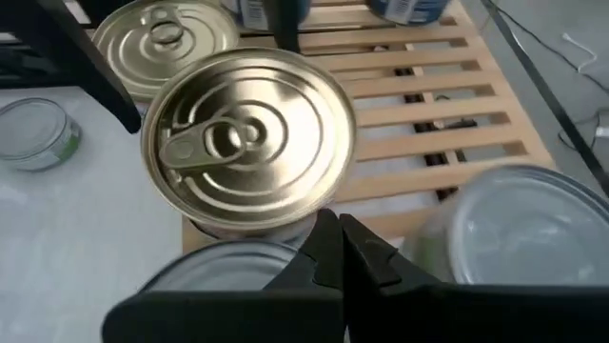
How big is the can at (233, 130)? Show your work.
Physical span ~ 7.9 cm
Edge pixels: (162, 87), (333, 192)
Span in pixels = sqrt((333 - 162)**2 + (192 - 87)**2) = 201 px
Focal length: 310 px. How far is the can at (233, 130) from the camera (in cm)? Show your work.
Depth = focal length * physical span / span in pixels = 310 * 7.9 / 201 = 12.2 cm
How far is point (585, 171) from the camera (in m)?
1.428
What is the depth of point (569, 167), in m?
1.432
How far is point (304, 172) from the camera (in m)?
0.112
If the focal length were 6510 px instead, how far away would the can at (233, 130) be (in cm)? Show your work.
Depth = focal length * physical span / span in pixels = 6510 * 7.9 / 201 = 255.9 cm
